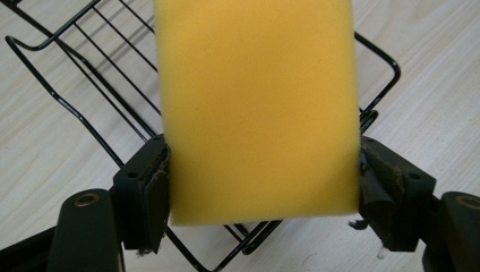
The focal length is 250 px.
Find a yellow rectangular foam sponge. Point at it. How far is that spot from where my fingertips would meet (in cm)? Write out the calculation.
Where the fingertips would meet: pixel (262, 150), depth ≈ 11.2 cm
Yellow rectangular foam sponge: pixel (258, 104), depth ≈ 8.4 cm
Ahead = object depth - fingertip depth = 8.4 - 11.2 = -2.8 cm
Right of the fingertips ≈ -0.4 cm
Down from the fingertips ≈ -1.7 cm
Straight-line distance = √(ahead² + right² + down²) = √((-2.8)² + (-0.4)² + (-1.7)²) = 3.3 cm
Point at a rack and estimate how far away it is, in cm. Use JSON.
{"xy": [130, 96], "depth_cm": 19.7}
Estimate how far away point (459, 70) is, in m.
0.183
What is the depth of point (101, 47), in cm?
20.9
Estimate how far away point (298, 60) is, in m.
0.084
